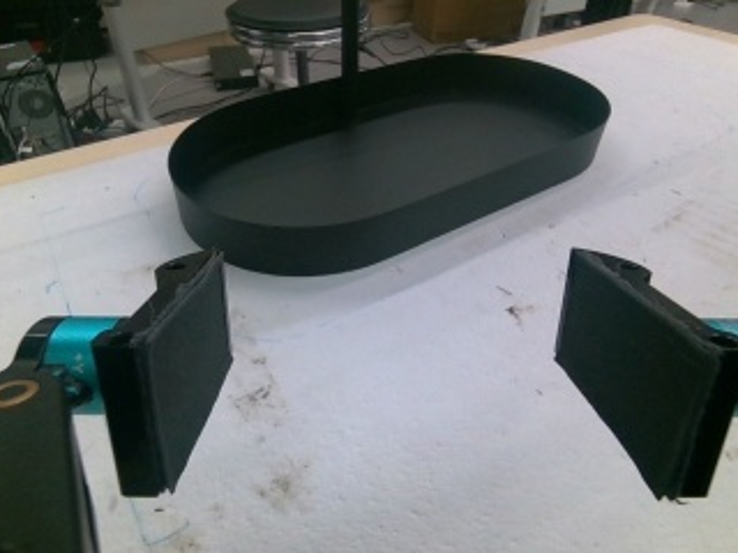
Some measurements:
| can see the thin black upright post | Yes |
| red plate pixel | Not in this picture |
| deeper object, the black oval tray at 554,127 vs pixel 573,54 | Pixel 573,54 |
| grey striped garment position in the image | No grey striped garment in view |
